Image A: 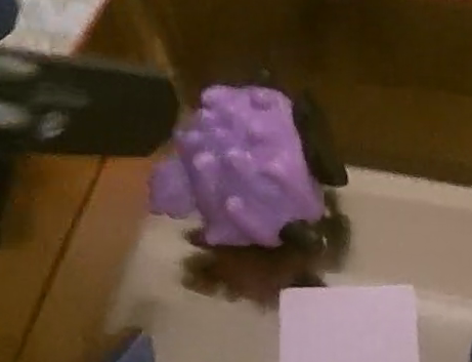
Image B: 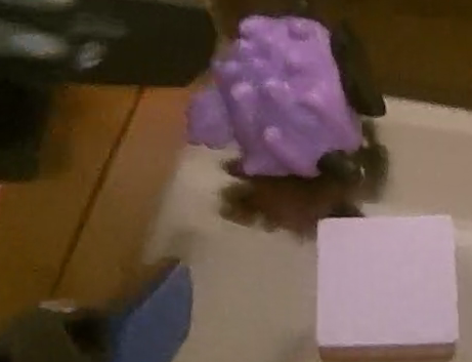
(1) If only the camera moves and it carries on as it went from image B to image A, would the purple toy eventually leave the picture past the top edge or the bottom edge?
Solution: the bottom edge
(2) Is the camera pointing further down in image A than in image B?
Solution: no
